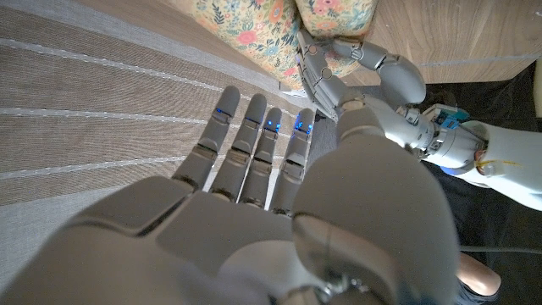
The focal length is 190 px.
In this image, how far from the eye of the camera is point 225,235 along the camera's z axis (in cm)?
6.3

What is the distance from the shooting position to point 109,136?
451 millimetres

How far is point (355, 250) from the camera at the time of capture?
1.88 inches

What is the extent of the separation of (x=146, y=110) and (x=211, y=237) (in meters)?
0.557

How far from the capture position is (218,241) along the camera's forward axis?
61 mm

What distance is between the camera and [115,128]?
457 mm

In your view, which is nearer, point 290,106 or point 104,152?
point 104,152

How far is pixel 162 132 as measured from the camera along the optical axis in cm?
53.3

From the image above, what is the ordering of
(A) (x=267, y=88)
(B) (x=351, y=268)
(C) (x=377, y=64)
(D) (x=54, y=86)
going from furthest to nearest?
1. (A) (x=267, y=88)
2. (D) (x=54, y=86)
3. (C) (x=377, y=64)
4. (B) (x=351, y=268)

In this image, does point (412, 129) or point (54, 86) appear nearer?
point (412, 129)

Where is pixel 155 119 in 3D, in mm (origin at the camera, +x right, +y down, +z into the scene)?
(-325, -102, 515)

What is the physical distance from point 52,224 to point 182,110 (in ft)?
1.206

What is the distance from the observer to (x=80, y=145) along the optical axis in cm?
41.6

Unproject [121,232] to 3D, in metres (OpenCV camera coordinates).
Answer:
(-0.045, 0.020, 0.055)

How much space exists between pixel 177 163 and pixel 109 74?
0.829 feet

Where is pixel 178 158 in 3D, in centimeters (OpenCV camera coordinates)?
(-29.4, -0.3, 57.7)

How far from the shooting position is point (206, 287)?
0.053 meters

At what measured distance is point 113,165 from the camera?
465mm

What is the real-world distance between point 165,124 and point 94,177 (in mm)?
198

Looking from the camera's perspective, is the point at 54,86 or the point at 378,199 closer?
the point at 378,199

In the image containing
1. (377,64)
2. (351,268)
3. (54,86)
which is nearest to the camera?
(351,268)

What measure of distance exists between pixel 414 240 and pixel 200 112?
2.101 ft
